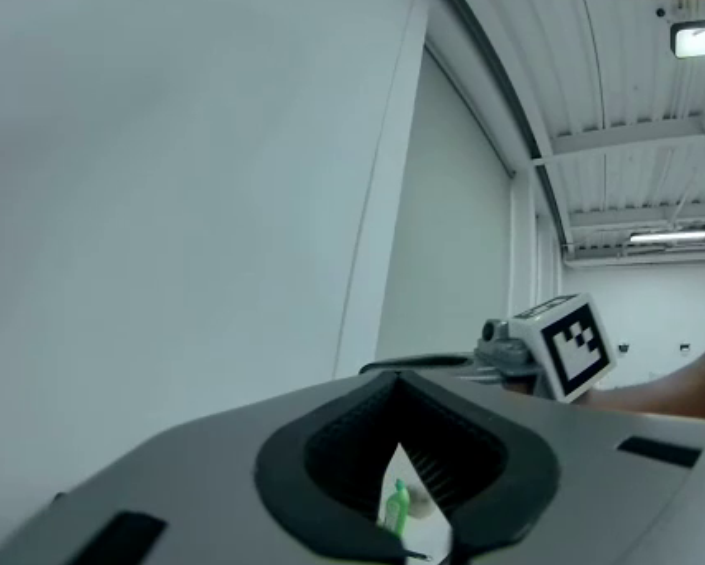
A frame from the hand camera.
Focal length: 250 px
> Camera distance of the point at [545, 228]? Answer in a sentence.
From the viewpoint of this photo, the point at [545, 228] is 2.327 metres away.
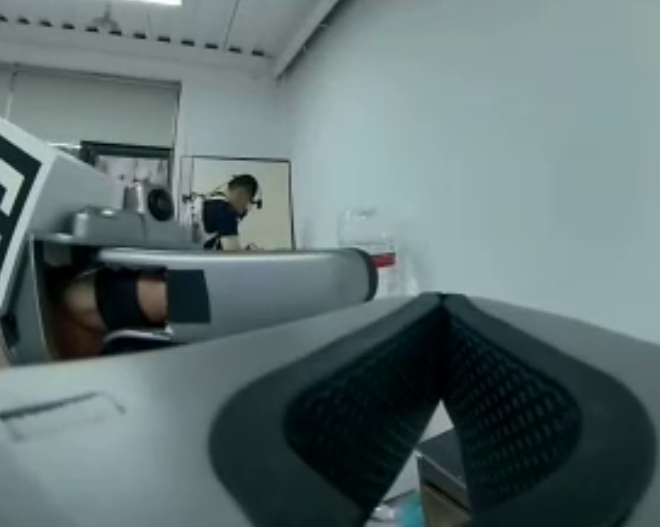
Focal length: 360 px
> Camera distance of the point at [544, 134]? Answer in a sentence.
From the viewpoint of this photo, the point at [544, 134] is 0.915 metres away.
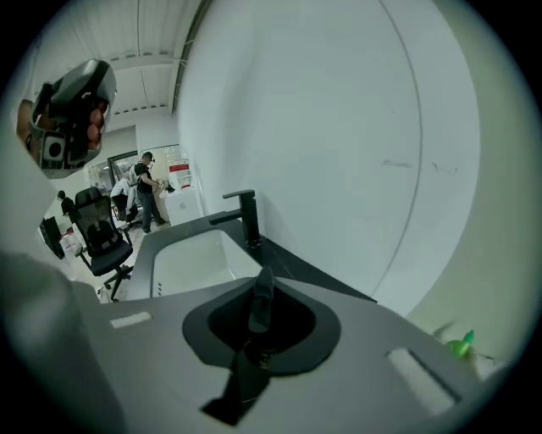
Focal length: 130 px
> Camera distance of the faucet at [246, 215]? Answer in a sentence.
From the viewpoint of this photo, the faucet at [246, 215] is 0.410 metres away.
